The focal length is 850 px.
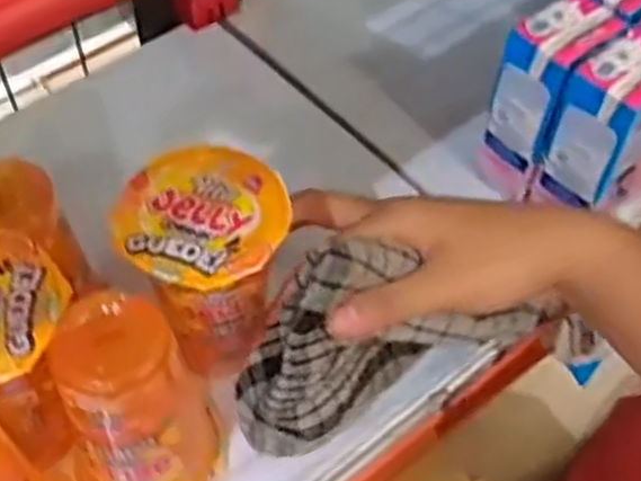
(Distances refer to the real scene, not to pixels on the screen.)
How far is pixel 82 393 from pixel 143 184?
95 mm

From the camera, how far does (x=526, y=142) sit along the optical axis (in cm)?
45.8

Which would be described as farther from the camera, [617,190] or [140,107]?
[140,107]

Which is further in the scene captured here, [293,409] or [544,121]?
[544,121]

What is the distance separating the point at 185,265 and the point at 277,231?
4.0 cm

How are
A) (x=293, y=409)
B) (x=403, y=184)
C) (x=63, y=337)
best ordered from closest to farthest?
1. (x=63, y=337)
2. (x=293, y=409)
3. (x=403, y=184)

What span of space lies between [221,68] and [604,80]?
0.26m

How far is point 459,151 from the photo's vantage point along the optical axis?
520 millimetres

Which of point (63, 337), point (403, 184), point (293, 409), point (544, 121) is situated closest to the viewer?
point (63, 337)

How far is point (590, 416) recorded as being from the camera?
0.79 m

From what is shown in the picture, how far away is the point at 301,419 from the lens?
1.173 feet

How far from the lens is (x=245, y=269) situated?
336 millimetres

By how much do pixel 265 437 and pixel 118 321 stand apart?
83 mm

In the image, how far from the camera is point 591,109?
0.41 m

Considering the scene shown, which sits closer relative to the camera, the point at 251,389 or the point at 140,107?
the point at 251,389

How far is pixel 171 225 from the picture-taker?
349 mm

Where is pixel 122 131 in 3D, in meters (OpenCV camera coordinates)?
(-0.117, -0.064, 0.507)

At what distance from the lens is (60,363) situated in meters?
0.32

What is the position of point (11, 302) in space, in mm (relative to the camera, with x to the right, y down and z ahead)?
(-117, 24, 326)

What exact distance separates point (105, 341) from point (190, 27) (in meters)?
0.32

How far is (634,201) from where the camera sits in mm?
481

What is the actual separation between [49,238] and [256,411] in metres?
0.11

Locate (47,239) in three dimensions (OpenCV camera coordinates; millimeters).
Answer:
(-115, 0, 361)
